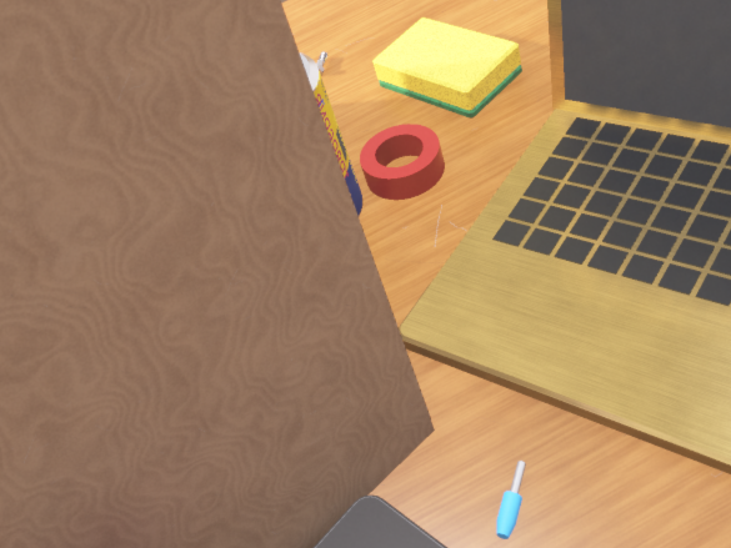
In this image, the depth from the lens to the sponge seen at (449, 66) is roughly 62cm.
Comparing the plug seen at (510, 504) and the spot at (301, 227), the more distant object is the plug seen at (510, 504).
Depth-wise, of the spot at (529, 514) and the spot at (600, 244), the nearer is the spot at (529, 514).
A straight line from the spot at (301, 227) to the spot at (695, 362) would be 22cm long.
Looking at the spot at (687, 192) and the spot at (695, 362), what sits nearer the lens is the spot at (695, 362).
